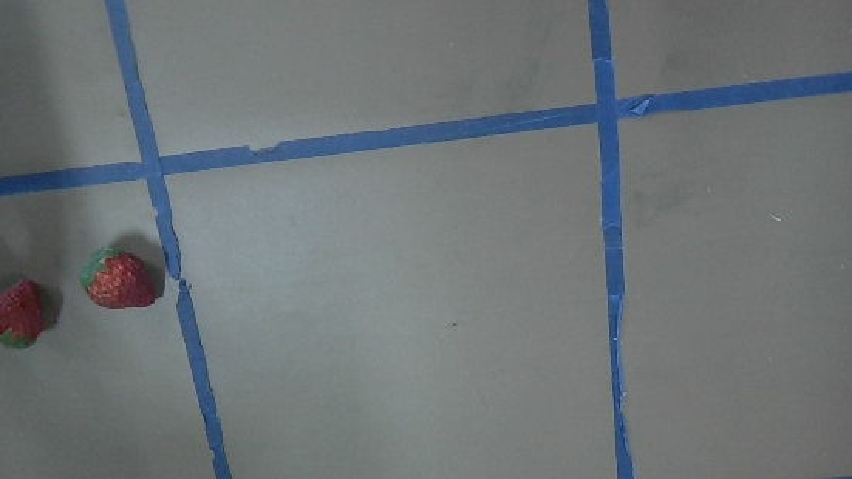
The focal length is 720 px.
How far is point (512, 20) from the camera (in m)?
0.36
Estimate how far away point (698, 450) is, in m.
0.42
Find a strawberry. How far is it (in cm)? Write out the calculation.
Position in the image: (13, 320)
Edge pixels: (11, 288), (11, 346)
Size in the image = 346 - 288 = 58 px
Actual size: about 3.2 cm
Depth = focal length * actual size / size in the image = 720 * 3.2 / 58 = 39.7 cm
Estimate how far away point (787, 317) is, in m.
0.40
